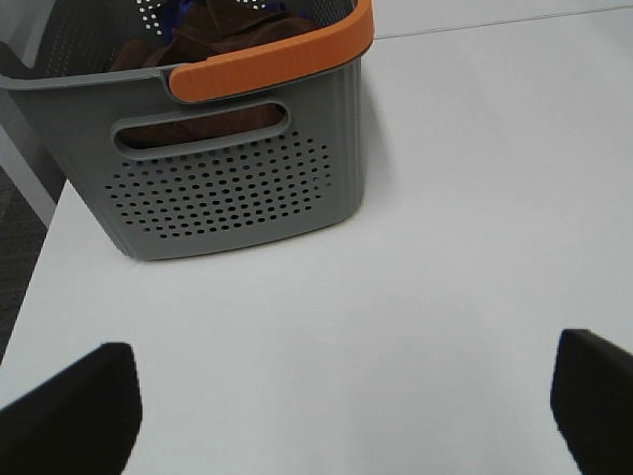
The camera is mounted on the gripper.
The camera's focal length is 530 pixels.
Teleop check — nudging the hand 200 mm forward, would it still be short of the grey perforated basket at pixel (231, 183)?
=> yes
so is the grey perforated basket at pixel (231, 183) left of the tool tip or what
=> yes
